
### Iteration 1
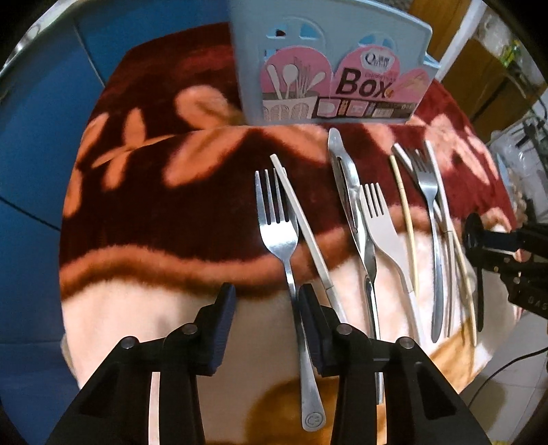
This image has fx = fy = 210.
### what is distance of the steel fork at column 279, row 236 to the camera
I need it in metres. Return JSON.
{"result_m": 0.130}

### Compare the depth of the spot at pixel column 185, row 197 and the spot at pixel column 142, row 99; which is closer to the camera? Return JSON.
{"result": "spot at pixel column 185, row 197"}

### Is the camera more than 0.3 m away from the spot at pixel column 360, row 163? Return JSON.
{"result": false}

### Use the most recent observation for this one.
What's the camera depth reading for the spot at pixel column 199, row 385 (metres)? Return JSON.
{"result_m": 0.104}

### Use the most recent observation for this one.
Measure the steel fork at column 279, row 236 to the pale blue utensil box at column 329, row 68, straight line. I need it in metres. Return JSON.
{"result_m": 0.123}


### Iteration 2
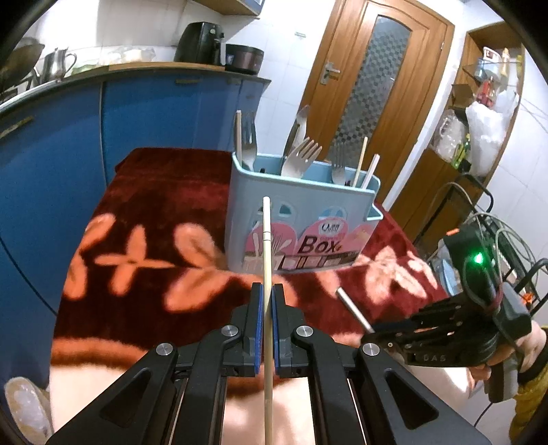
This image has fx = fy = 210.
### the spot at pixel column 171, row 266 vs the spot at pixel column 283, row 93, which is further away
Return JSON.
{"result": "spot at pixel column 283, row 93"}

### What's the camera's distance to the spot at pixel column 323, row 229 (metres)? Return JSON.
{"result_m": 0.213}

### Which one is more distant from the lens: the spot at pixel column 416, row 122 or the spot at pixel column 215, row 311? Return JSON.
{"result": "spot at pixel column 416, row 122"}

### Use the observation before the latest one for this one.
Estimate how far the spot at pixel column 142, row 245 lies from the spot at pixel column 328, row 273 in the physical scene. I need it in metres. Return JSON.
{"result_m": 0.123}


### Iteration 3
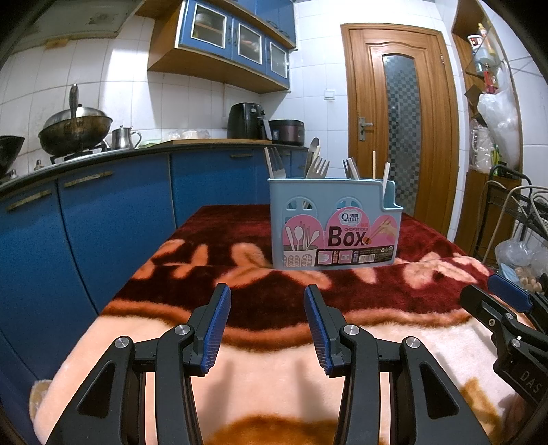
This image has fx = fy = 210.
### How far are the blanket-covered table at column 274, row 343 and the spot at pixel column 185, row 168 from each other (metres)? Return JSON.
{"result_m": 0.672}

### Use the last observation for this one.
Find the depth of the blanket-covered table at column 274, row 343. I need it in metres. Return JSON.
{"result_m": 0.159}

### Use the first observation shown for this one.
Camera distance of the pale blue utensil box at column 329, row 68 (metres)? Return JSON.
{"result_m": 0.109}

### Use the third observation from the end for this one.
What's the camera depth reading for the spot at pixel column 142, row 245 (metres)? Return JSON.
{"result_m": 0.126}

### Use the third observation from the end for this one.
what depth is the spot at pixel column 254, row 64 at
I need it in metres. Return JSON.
{"result_m": 0.106}

